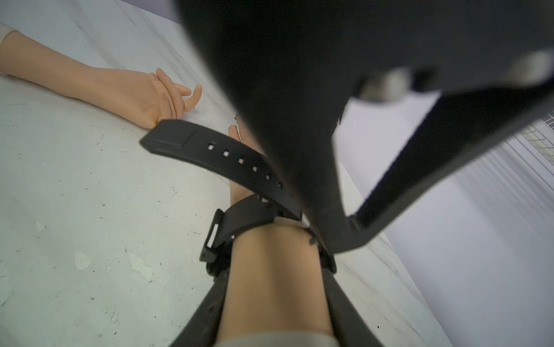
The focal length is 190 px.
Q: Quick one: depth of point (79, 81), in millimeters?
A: About 229 millimeters.
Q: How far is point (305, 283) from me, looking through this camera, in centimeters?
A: About 6.9 centimeters.
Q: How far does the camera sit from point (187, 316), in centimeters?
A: About 20.4 centimeters.
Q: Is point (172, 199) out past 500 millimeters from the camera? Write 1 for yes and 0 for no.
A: 0
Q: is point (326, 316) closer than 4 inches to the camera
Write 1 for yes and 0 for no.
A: 1
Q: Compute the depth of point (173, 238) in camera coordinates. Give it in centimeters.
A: About 23.3 centimeters.
